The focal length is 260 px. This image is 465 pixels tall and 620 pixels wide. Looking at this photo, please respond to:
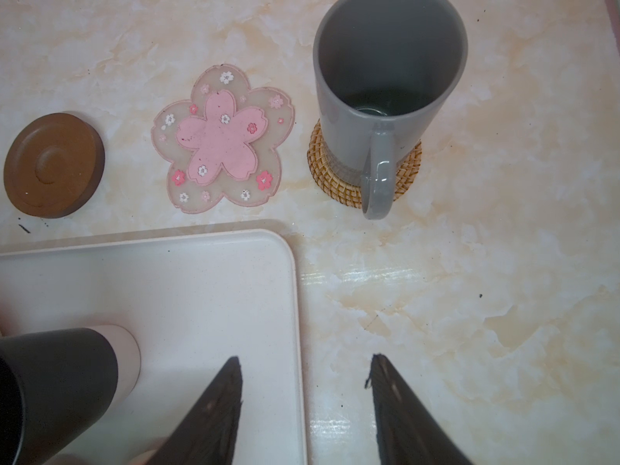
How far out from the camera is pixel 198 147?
0.878ft

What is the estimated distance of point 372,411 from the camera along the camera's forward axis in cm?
22.5

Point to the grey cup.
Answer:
(388, 80)

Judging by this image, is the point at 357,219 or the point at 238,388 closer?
the point at 238,388

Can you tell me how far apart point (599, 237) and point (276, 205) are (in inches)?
11.11

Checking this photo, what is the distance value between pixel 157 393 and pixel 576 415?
347 mm

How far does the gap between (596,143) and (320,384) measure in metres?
0.32

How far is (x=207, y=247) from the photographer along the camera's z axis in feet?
0.83

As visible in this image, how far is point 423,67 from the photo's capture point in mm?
171

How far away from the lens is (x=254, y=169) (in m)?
0.26

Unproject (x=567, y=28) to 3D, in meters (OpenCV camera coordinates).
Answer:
(0.251, -0.187, 0.251)

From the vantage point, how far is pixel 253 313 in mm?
241

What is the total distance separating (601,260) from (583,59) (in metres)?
0.18

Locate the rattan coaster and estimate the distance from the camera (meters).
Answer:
(328, 175), 0.250 meters

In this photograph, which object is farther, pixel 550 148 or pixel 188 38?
pixel 188 38

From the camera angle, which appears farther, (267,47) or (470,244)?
(267,47)

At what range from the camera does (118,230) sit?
0.871ft

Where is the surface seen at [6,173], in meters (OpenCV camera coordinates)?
(-0.330, -0.060, 0.274)

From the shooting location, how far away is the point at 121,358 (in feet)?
0.73
